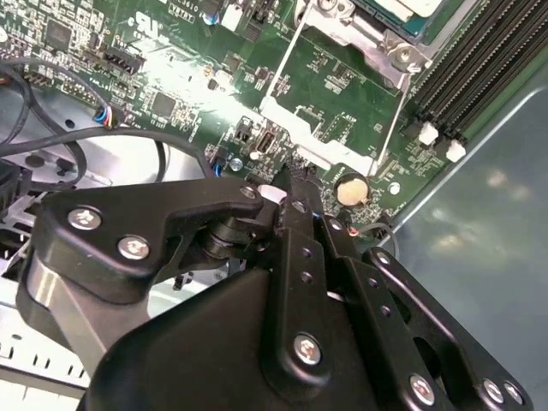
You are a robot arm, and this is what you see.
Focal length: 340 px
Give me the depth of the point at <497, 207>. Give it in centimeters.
That's 19.7 cm.
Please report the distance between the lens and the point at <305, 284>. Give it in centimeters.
About 8.0 cm.
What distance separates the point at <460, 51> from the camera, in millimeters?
About 169 mm.
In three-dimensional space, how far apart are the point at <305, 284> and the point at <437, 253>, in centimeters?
Best guess: 16.8 cm.
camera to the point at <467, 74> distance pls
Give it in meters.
Somewhere near 0.174 m.
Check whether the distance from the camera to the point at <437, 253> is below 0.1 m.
No.
